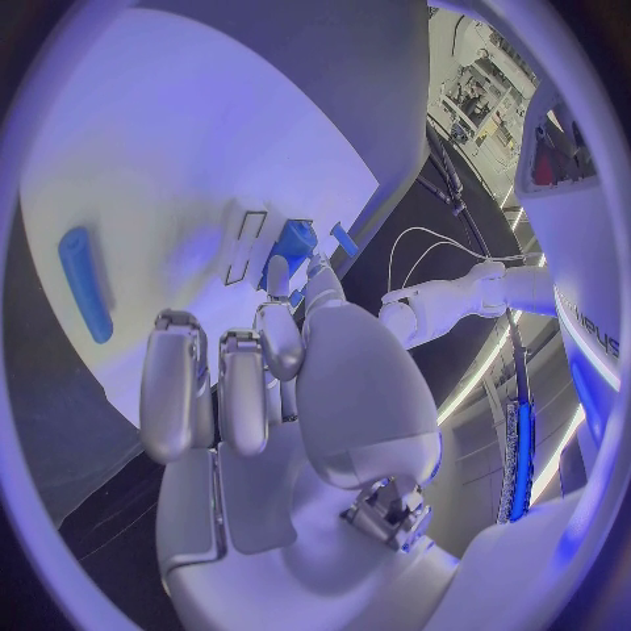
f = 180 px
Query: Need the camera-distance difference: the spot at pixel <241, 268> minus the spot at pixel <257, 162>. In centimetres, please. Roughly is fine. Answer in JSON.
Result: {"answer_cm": 4}
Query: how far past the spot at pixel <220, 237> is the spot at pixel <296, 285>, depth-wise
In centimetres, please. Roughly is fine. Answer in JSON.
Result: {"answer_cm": 19}
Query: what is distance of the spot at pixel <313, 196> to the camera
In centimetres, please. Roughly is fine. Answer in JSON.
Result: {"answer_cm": 16}
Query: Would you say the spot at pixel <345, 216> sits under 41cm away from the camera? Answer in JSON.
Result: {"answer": true}
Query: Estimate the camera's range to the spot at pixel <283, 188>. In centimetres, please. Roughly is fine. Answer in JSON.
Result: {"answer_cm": 12}
